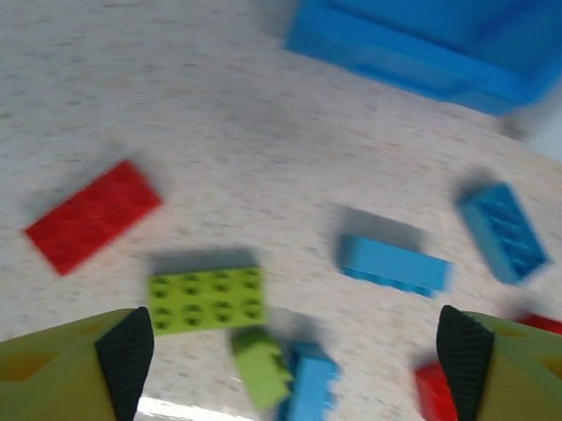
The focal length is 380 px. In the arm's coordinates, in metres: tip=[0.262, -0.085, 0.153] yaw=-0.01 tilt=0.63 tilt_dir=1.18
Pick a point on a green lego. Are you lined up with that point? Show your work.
Green lego: pixel (207, 298)
Where the gripper would land if lowered vertically: (239, 275)
Error right in the picture ≈ -0.017 m
Error up in the picture ≈ -0.012 m
Picture right, in the arm's axes = (cos(yaw), sin(yaw)) = (cos(-0.01), sin(-0.01)) = (1.000, -0.010)
Picture up, in the arm's axes = (-sin(yaw), cos(yaw)) = (0.010, 1.000)
Move = error right * picture right + error up * picture up = -0.017 * (1.000, -0.010) + (-0.012) * (0.010, 1.000) = (-0.017, -0.012) m
Goal = tip + move = (0.262, -0.085) + (-0.017, -0.012) = (0.245, -0.097) m
Distance to move = sqrt((-0.017)^2 + (-0.012)^2) = 0.021 m
Lined up (within 0.02 m)? 0.021 >= 0.02, so no
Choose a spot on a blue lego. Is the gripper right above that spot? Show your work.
Blue lego: pixel (393, 264)
Where the gripper would land if lowered vertically: (239, 275)
Error right in the picture ≈ 0.088 m
Error up in the picture ≈ 0.005 m
Picture right, in the arm's axes = (cos(yaw), sin(yaw)) = (cos(-0.01), sin(-0.01)) = (1.000, -0.010)
Picture up, in the arm's axes = (-sin(yaw), cos(yaw)) = (0.010, 1.000)
Move = error right * picture right + error up * picture up = 0.088 * (1.000, -0.010) + 0.005 * (0.010, 1.000) = (0.088, 0.004) m
Goal = tip + move = (0.262, -0.085) + (0.088, 0.004) = (0.350, -0.081) m
Distance to move = sqrt(0.088^2 + 0.004^2) = 0.088 m
Lined up (within 0.02 m)? 0.088 >= 0.02, so no
